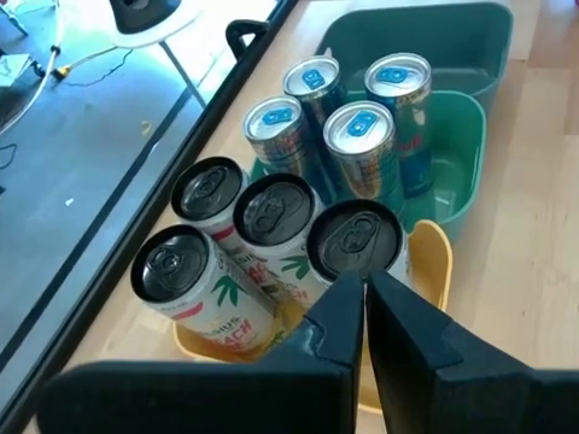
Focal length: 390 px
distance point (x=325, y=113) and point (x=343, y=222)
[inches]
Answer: 5.5 inches
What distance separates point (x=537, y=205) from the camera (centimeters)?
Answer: 34.7 centimeters
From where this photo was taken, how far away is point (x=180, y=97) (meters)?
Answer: 2.234 meters
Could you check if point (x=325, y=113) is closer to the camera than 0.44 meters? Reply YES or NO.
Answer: YES
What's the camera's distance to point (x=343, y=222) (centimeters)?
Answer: 22.7 centimeters
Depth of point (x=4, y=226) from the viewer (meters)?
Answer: 2.118 meters
